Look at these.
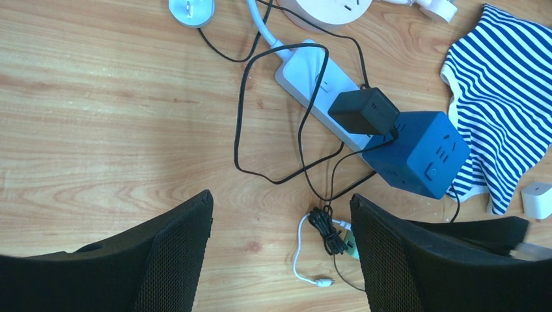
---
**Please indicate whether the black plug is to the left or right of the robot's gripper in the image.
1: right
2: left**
1

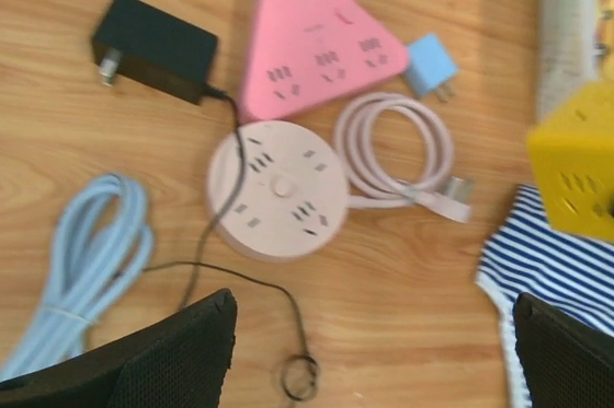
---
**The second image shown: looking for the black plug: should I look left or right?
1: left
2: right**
1

